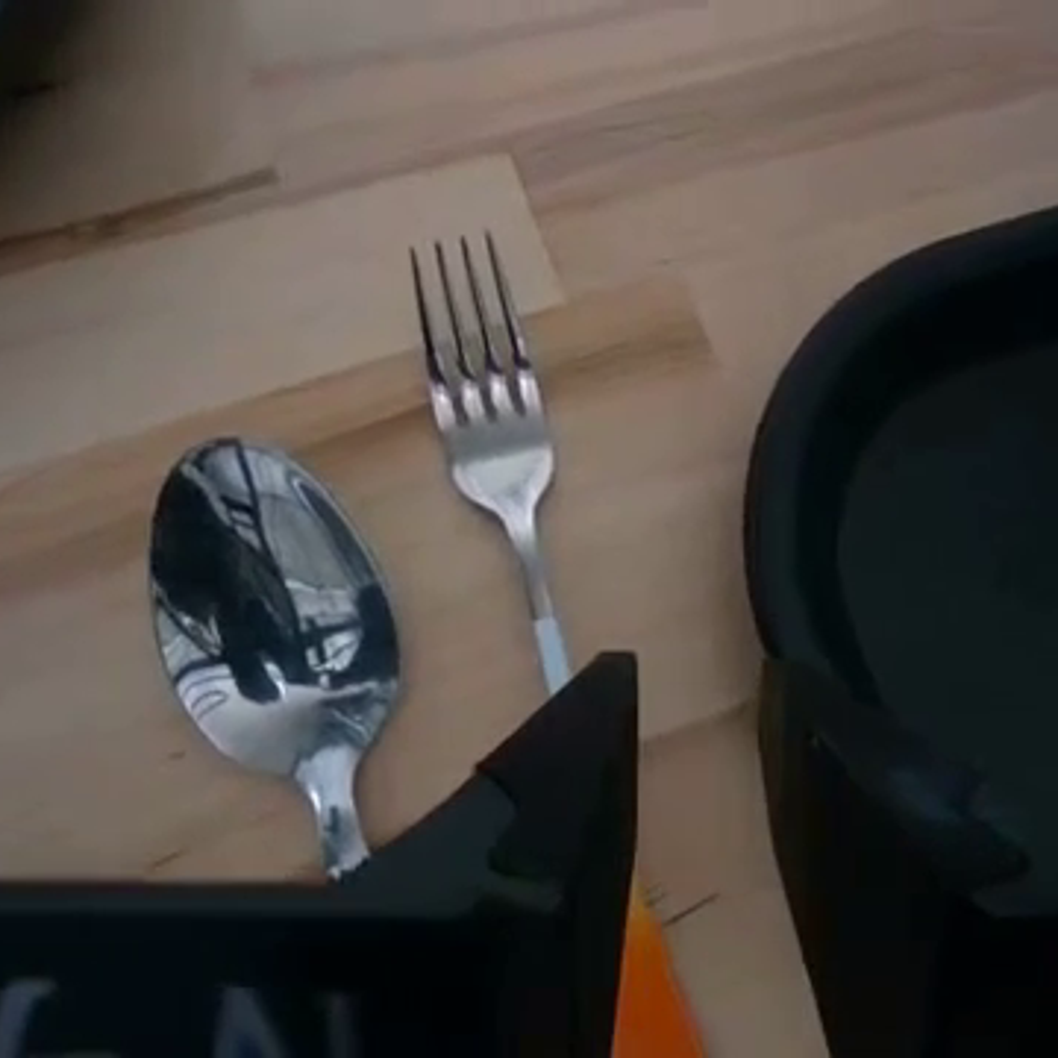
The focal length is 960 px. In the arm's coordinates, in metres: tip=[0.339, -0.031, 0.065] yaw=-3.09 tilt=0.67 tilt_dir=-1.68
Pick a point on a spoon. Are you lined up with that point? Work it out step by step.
Spoon: pixel (277, 630)
Where the gripper would land if it went straight down: (626, 758)
Error right in the picture ≈ -0.064 m
Error up in the picture ≈ 0.021 m
Picture right, in the arm's axes = (cos(yaw), sin(yaw)) = (cos(-3.09), sin(-3.09)) = (-0.999, -0.052)
Picture up, in the arm's axes = (-sin(yaw), cos(yaw)) = (0.052, -0.999)
Move = error right × picture right + error up × picture up = -0.064 × (-0.999, -0.052) + 0.021 × (0.052, -0.999) = (0.065, -0.018) m
New position = tip + move = (0.339, -0.031) + (0.065, -0.018) = (0.404, -0.049) m
Length of the move = √(0.065² + (-0.018)²) = 0.067 m
Lined up (within 0.02 m)? 0.067 ≥ 0.02, so no
